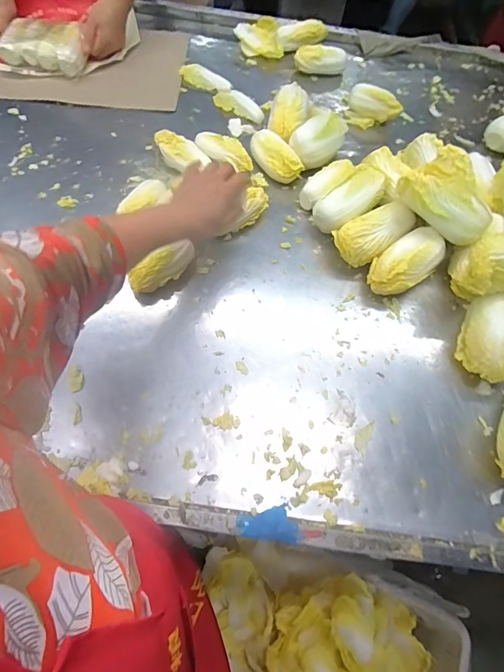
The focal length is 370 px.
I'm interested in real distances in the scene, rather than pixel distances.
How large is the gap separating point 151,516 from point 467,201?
61.2 cm

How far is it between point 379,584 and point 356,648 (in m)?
0.133

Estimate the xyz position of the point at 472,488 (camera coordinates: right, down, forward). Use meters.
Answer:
(0.291, 0.202, 0.487)

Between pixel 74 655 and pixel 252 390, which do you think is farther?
pixel 252 390

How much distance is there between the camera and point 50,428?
474mm

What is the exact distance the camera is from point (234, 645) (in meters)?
0.767

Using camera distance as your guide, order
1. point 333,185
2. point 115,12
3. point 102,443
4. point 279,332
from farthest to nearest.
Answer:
point 115,12 > point 333,185 > point 279,332 > point 102,443

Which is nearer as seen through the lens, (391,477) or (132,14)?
(391,477)

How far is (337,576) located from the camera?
0.814 metres

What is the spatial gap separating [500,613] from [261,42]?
1666mm

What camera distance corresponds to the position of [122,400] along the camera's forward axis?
1.663 ft

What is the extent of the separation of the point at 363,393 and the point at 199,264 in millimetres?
325

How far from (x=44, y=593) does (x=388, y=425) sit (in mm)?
444

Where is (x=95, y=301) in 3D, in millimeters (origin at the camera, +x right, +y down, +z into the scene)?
(-163, -35, 380)

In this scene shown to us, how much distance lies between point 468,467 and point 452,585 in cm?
90.4

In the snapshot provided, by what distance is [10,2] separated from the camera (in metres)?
0.738

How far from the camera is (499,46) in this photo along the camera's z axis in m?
0.867

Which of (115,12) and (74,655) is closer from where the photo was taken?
(74,655)

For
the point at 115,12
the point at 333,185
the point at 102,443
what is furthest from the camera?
the point at 115,12

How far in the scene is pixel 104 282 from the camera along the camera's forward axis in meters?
0.379

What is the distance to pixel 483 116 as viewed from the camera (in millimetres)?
807

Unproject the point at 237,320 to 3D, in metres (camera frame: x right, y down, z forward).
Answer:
(-0.023, -0.023, 0.571)

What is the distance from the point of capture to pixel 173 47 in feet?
2.734
